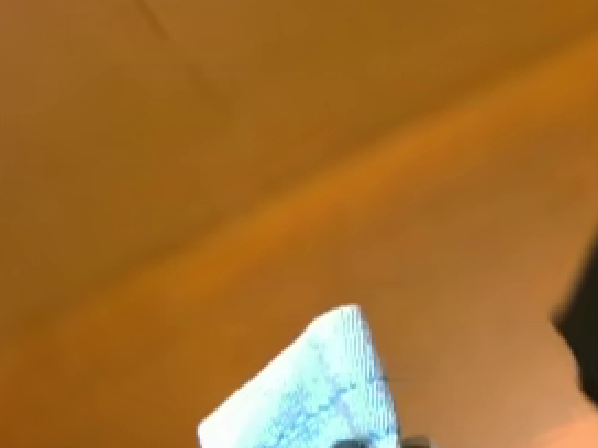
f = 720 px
I'm trying to tell which is farther from the camera, the spot at pixel [341, 53] or the spot at pixel [517, 326].
the spot at pixel [341, 53]
I need to know: is the spot at pixel [322, 288] nearer the camera than the spot at pixel [475, 405] is?
no
Estimate depth: the spot at pixel [414, 53].
727 mm
